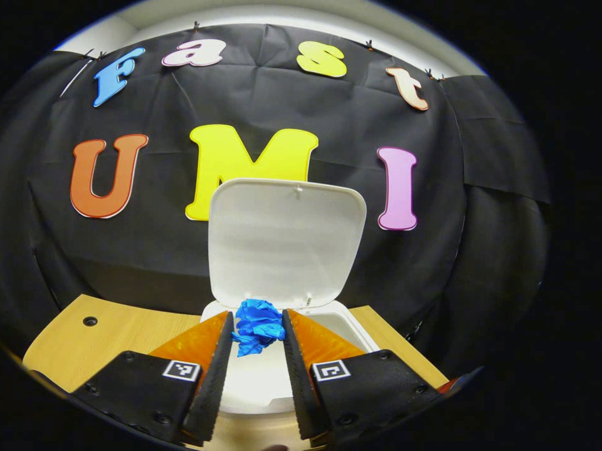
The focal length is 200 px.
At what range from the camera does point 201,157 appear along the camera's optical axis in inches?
17.17

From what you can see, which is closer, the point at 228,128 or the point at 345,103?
the point at 228,128

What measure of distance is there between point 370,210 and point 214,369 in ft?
1.94

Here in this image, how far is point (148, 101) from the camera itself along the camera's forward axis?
13.26 inches

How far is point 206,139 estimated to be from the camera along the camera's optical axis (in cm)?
43.0

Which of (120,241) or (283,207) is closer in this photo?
(283,207)

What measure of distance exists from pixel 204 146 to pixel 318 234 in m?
0.40

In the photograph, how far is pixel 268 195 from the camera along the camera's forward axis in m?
0.21

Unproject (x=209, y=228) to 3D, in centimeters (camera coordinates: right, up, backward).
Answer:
(-10.1, -0.3, -20.6)

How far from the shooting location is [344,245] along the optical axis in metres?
0.25

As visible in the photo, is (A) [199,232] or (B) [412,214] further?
(B) [412,214]

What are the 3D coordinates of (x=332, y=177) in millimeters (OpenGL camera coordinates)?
(90, 150, -543)

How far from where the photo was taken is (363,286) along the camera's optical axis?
2.102ft

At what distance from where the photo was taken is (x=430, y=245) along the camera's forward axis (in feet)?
2.22

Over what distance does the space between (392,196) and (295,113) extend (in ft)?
1.32

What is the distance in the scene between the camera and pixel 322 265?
253 millimetres

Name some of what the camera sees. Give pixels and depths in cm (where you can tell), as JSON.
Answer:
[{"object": "blue crumpled paper", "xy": [258, 328]}, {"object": "white desktop bin", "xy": [345, 323], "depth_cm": 24.6}]

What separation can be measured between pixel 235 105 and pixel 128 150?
32.7 cm
